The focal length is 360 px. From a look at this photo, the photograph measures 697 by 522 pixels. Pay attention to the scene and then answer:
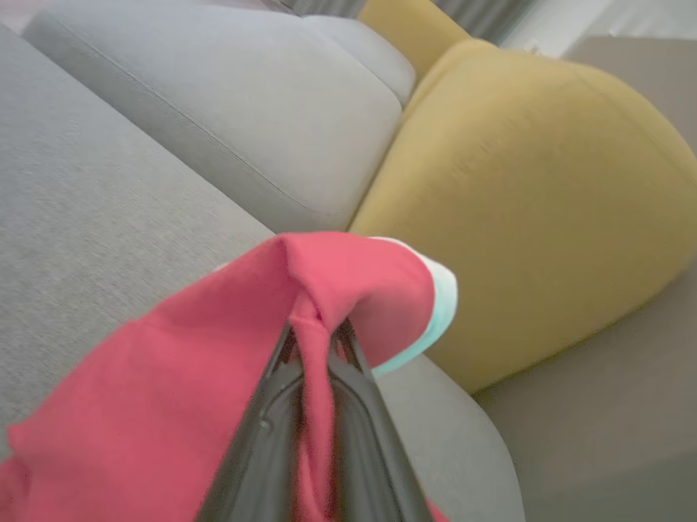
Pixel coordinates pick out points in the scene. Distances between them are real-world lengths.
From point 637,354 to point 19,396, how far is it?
600mm

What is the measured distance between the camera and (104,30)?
0.50m

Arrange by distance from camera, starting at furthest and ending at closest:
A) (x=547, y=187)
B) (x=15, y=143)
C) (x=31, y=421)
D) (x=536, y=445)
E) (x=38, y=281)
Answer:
1. (x=536, y=445)
2. (x=547, y=187)
3. (x=15, y=143)
4. (x=38, y=281)
5. (x=31, y=421)

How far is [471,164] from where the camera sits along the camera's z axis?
16.59 inches

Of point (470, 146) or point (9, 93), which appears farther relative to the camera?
point (470, 146)

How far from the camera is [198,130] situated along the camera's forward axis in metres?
0.51

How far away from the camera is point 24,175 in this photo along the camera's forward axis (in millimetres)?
235

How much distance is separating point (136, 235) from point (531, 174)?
0.38m

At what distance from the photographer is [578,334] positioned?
45.8cm

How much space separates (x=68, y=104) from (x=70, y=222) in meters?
0.17

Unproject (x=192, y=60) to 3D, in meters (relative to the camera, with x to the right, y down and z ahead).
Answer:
(-0.248, -0.318, 0.565)

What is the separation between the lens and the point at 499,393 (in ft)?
1.90

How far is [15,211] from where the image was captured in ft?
0.70

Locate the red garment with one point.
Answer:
[175, 392]

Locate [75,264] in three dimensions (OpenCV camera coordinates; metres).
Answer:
(-0.177, 0.002, 0.214)

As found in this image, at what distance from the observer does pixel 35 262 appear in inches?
7.81

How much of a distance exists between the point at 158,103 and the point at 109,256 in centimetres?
35.0

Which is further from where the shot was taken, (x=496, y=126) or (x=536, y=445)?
(x=536, y=445)
